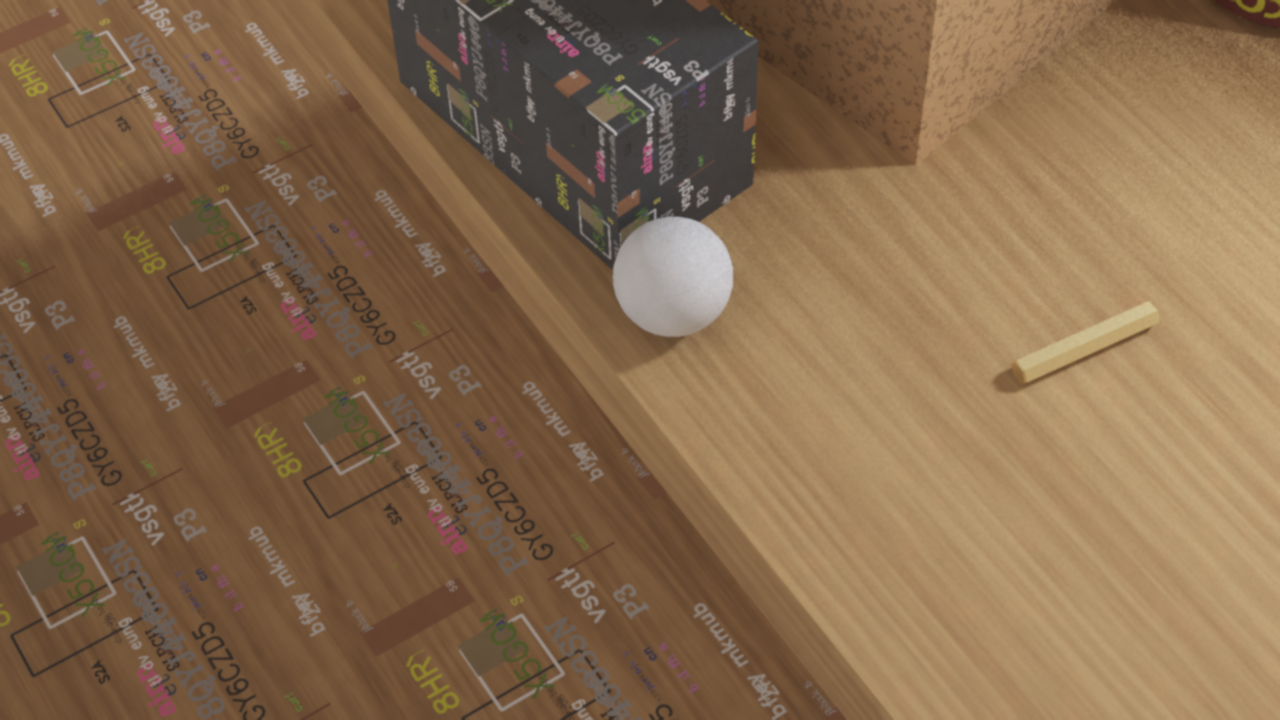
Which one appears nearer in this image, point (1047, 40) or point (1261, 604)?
point (1261, 604)

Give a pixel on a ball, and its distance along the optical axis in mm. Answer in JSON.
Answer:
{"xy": [673, 276], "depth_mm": 683}

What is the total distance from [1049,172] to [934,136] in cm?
4.3

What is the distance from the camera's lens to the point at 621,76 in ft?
2.244

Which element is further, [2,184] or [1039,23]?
[2,184]

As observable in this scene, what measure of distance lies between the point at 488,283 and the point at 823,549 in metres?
1.067

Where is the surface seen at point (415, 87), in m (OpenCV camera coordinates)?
(-0.082, -0.100, 0.775)

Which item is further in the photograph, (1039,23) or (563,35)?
(1039,23)

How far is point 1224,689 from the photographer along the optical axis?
631mm

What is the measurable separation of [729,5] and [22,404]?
1.017 meters

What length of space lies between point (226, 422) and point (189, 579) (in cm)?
14.0

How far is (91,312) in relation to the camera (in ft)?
5.569

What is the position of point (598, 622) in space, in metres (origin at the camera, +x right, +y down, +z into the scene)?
(-0.030, 0.189, 1.521)

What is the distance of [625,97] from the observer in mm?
678

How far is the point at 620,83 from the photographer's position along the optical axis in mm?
682

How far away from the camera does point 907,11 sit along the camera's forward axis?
70.6 centimetres

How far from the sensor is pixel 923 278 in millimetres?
725

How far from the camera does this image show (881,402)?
695 millimetres
